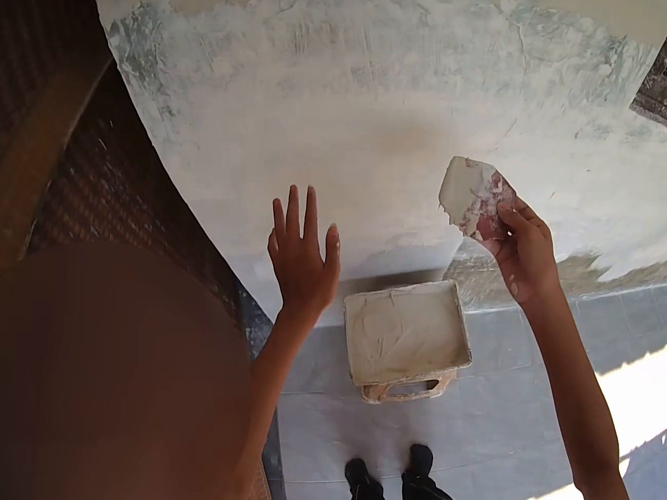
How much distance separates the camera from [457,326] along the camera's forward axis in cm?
89.3

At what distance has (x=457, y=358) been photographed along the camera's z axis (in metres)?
0.849

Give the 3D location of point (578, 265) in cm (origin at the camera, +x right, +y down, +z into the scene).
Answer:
(97.6, 5.1, 99.8)

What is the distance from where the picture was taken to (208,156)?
0.558 m

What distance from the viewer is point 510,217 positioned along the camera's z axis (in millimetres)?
310

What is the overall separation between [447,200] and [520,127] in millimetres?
325

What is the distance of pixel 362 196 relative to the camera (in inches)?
27.06

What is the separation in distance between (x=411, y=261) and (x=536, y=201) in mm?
423

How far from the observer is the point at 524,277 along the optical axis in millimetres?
282

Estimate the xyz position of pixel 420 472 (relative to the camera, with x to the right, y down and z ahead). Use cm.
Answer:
(30.6, 88.4, 99.6)

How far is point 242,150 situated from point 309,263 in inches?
11.25

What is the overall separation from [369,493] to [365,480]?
60mm

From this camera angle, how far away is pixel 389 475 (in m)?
1.051

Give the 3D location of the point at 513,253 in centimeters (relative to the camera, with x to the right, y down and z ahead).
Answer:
(20.2, 0.2, 31.8)

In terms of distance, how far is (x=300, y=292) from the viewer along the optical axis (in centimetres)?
40.4

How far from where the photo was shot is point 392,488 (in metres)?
0.992

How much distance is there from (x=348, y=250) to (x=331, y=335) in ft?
2.055
